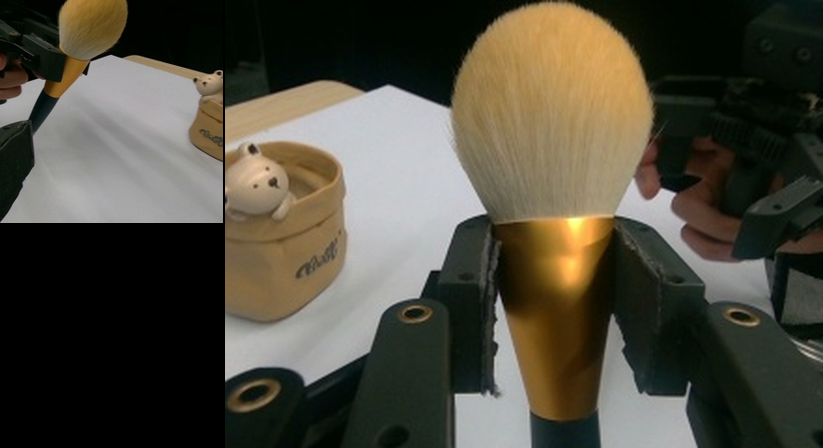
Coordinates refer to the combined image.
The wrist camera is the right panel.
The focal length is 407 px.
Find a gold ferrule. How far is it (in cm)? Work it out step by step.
Location: (559, 301)
Endpoints: (554, 218), (554, 420)
Apparent size = 420 − 218 = 202 px
Real size ≈ 4.3 cm
Distance = focal length × real size / apparent size = 407 × 4.3 / 202 = 8.7 cm
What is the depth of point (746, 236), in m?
0.149
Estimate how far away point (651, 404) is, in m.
0.253
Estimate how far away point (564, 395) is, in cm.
8.5
